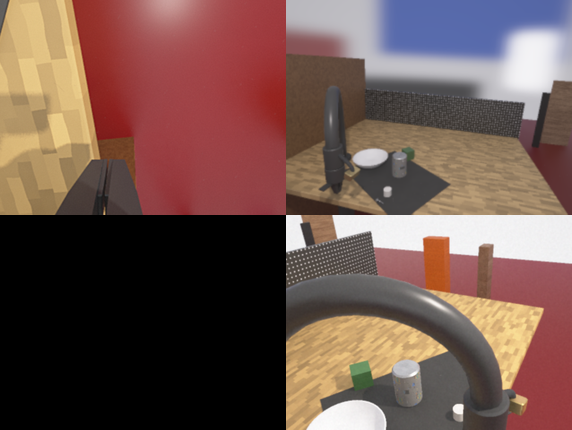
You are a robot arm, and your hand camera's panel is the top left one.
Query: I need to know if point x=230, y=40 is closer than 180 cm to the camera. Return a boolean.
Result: true
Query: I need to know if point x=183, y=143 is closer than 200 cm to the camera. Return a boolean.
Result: true
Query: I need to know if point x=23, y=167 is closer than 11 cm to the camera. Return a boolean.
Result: false
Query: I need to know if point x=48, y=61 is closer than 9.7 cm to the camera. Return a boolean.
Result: false
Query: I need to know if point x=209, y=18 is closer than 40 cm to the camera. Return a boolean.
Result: false
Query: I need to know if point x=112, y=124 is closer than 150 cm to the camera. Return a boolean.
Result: true
